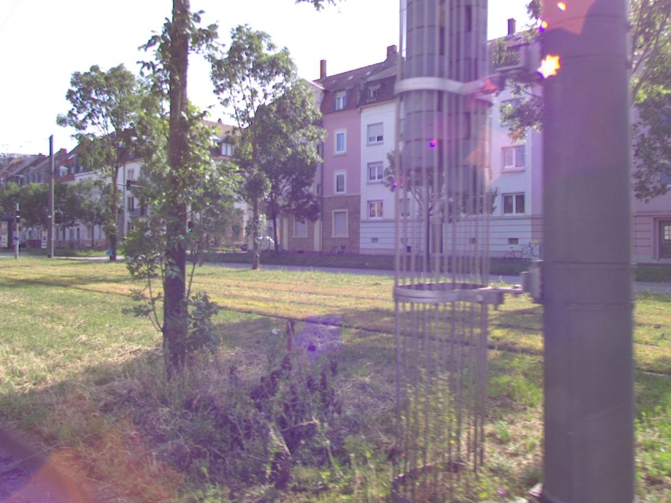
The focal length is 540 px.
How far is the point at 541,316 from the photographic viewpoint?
8557mm

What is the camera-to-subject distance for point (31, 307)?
9.92 metres

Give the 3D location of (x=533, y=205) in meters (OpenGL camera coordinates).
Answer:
(12.96, 2.97, -34.74)

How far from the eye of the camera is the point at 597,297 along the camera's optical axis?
1168cm

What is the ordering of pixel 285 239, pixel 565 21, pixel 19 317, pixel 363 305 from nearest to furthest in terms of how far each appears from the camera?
pixel 565 21, pixel 19 317, pixel 363 305, pixel 285 239

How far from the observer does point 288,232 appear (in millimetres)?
50349

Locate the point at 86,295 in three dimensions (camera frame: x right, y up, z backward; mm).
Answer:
(-5691, -961, -12466)

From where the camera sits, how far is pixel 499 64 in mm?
2185

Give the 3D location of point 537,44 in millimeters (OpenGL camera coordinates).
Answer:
(820, 814, -2114)

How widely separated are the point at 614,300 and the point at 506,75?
10.5 m

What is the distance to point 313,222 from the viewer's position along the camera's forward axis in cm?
4814

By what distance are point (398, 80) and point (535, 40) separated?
59 cm

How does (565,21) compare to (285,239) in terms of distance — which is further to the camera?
(285,239)

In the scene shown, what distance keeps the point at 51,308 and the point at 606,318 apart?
968cm

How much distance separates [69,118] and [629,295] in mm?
28274

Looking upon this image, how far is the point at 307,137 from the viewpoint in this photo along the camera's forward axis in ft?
75.6

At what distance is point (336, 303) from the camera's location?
10.4 m

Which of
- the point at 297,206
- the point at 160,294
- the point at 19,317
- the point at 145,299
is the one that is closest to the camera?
the point at 19,317

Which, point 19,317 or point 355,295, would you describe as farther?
point 355,295

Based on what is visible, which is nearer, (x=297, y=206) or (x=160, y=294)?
(x=160, y=294)

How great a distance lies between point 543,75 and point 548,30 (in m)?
0.17

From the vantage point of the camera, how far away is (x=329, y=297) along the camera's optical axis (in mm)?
11780

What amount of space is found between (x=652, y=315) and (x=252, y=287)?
9390 millimetres
